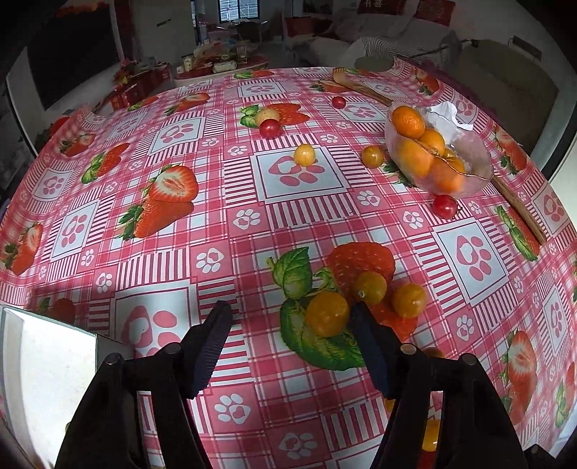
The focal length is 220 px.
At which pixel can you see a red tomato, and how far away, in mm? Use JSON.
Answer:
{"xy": [444, 206], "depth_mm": 149}

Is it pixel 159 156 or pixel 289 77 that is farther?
pixel 289 77

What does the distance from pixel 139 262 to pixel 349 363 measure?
0.155m

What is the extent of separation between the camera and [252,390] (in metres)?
0.099

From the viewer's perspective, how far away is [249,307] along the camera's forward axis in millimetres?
124

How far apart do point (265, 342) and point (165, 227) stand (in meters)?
0.115

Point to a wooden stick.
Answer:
(519, 209)

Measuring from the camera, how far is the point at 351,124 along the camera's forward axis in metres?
0.236

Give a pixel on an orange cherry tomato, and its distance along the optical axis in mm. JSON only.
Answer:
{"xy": [327, 313], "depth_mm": 104}

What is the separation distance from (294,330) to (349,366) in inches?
1.46

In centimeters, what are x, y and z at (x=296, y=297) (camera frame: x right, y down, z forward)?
(0.4, 3.0, 12.7)

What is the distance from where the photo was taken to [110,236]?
0.150 m

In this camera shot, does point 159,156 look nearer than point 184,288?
No

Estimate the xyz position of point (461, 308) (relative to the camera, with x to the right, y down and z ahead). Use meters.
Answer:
(0.121, 0.044, 0.119)

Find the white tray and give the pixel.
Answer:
[47, 364]

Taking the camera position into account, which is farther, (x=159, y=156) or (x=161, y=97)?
(x=161, y=97)

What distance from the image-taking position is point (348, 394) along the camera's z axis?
0.097 meters

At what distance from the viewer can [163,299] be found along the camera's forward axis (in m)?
0.124

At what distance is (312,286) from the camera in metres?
0.131

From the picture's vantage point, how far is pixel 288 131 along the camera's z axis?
224 mm

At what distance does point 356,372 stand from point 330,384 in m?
0.016
